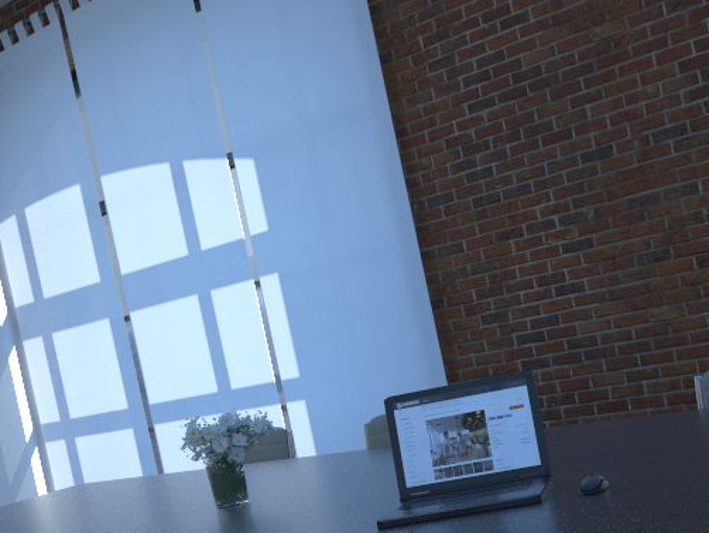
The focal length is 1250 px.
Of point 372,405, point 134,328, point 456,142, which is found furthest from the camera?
point 134,328

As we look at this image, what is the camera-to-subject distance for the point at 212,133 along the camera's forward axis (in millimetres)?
7521

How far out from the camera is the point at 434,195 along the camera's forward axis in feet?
21.6

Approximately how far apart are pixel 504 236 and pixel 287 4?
184cm

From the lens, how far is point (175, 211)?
7.81 m

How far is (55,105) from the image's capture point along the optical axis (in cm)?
849

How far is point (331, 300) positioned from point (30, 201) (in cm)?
285

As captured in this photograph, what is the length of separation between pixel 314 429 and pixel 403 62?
2.14 metres

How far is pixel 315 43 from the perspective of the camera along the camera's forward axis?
6920 mm

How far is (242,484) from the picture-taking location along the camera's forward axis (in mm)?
3920

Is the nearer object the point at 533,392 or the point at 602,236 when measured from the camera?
the point at 533,392

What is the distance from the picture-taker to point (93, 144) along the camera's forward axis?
8.27 m

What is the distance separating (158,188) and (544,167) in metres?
2.77

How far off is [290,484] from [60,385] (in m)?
4.99

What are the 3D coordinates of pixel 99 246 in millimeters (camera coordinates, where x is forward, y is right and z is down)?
(8351, -1700, -130)

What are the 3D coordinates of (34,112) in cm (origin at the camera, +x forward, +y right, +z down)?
(865, -219, -105)

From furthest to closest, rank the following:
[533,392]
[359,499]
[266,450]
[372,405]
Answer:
[372,405], [266,450], [359,499], [533,392]

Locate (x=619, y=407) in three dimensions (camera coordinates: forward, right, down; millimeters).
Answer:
(5994, 1270, 678)

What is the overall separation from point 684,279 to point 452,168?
1380 millimetres

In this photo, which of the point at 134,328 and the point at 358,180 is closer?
the point at 358,180

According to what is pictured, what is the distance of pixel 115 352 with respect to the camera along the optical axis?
837 centimetres

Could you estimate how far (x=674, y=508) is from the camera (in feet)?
7.95

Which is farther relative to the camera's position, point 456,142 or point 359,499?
point 456,142
